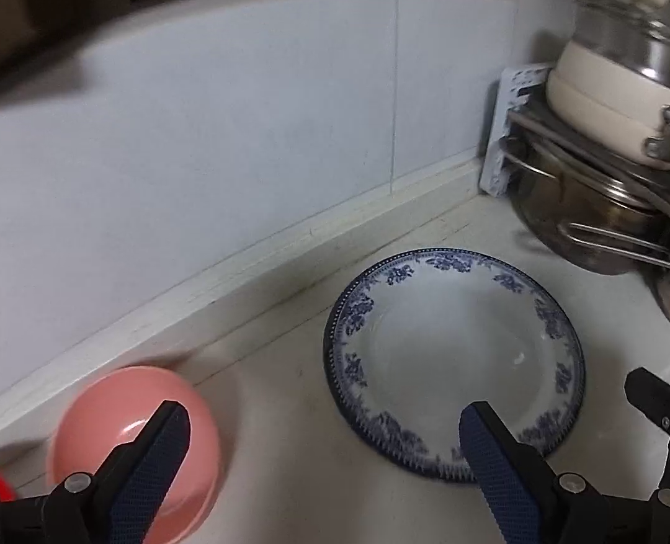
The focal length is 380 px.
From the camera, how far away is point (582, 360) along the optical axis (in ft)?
0.841

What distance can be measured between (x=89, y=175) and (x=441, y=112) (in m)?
0.296

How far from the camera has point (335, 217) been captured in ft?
1.056

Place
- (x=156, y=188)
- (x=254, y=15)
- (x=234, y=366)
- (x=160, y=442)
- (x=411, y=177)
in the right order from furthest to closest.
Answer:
1. (x=411, y=177)
2. (x=234, y=366)
3. (x=156, y=188)
4. (x=254, y=15)
5. (x=160, y=442)

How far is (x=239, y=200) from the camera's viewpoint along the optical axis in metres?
0.257

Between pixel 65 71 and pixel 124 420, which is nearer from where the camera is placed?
pixel 65 71

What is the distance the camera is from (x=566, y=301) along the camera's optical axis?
1.034 feet

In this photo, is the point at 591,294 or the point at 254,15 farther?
the point at 591,294

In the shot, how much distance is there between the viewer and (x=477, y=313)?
1.016 feet

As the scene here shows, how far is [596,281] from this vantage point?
33.1 centimetres

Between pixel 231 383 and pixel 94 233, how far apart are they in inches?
5.84

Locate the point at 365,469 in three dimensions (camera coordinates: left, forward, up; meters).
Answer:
(-0.021, 0.225, -0.128)

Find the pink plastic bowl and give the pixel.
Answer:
(126,433)

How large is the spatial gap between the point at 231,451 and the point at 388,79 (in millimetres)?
298

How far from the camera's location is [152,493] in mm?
76

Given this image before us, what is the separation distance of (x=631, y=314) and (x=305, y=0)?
39.3 centimetres

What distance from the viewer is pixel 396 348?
0.290m

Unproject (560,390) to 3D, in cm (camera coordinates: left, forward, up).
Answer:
(-17.3, 24.5, -8.7)
